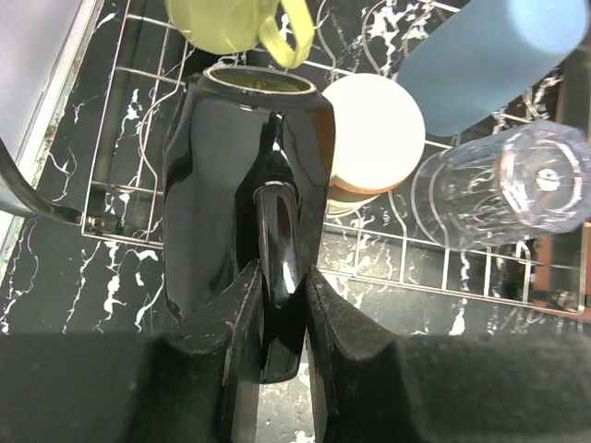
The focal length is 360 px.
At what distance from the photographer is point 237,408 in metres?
0.074

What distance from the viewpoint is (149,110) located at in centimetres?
30.3

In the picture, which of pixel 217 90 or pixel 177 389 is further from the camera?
pixel 217 90

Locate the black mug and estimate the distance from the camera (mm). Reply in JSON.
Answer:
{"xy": [223, 176], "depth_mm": 136}

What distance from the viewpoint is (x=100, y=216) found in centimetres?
23.2

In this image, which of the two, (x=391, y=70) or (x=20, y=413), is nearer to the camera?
(x=20, y=413)

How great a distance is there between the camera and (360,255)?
0.326 m

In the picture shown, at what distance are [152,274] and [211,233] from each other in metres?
0.173

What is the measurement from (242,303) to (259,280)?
22mm

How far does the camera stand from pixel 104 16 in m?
0.303

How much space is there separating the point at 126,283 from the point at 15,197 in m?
0.150

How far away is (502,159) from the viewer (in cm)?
20.6

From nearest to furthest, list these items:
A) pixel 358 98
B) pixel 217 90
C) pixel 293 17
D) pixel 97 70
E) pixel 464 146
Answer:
pixel 217 90 → pixel 358 98 → pixel 293 17 → pixel 464 146 → pixel 97 70

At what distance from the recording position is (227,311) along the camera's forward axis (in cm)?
9.1

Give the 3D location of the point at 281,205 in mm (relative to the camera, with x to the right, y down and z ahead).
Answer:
(-3, -7, 128)

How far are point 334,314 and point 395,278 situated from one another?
25.7cm

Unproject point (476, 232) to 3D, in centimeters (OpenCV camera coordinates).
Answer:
(12.6, 0.6, 24.3)

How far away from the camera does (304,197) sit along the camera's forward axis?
0.469 ft
